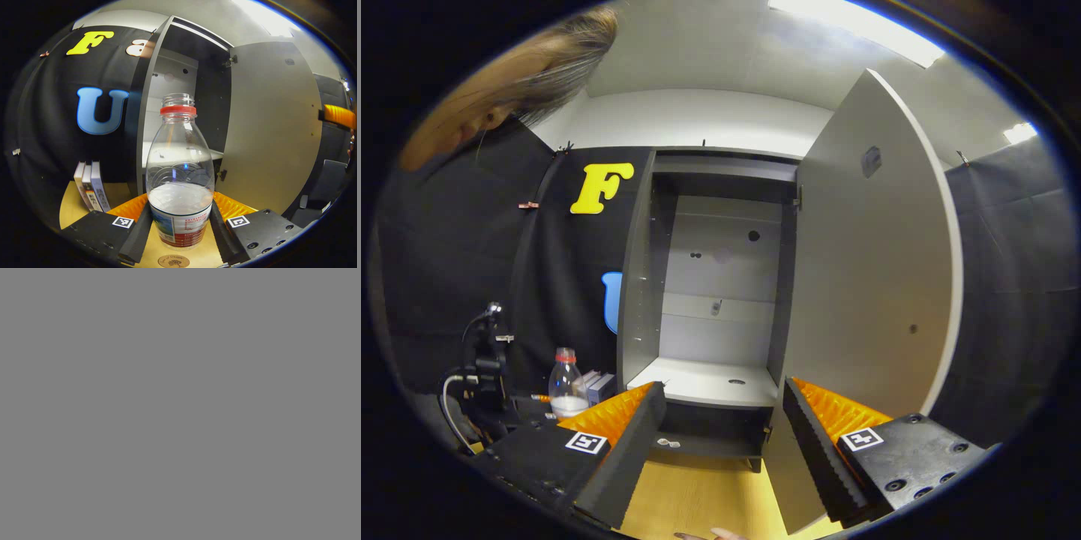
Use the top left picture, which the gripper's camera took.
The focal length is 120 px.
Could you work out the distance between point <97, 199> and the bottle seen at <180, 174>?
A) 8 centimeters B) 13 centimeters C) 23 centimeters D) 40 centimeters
D)

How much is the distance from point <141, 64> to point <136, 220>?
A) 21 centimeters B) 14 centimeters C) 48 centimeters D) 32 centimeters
C)

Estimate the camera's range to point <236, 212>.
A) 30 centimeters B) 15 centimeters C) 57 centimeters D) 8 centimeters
D)

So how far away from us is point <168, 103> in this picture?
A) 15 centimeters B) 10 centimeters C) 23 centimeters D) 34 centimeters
B)

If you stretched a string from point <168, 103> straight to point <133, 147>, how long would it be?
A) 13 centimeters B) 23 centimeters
B)

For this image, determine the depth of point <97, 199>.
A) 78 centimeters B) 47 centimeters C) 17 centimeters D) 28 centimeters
D)

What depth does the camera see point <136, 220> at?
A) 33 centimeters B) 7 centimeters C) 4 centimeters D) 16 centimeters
B)

